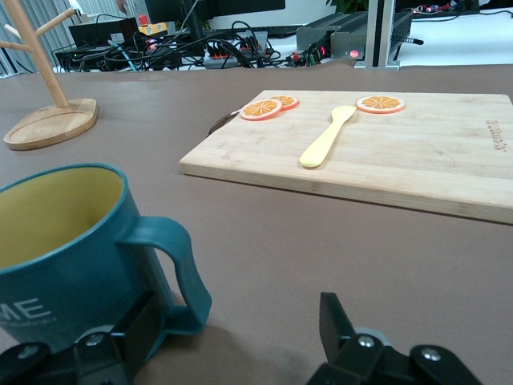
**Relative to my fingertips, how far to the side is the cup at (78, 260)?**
6.2 centimeters left, approximately.

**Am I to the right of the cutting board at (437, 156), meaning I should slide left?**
no

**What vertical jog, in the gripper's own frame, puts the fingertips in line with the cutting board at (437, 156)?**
Go 8.8 centimeters up.

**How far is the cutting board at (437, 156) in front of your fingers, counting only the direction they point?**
Approximately 13.1 centimeters.

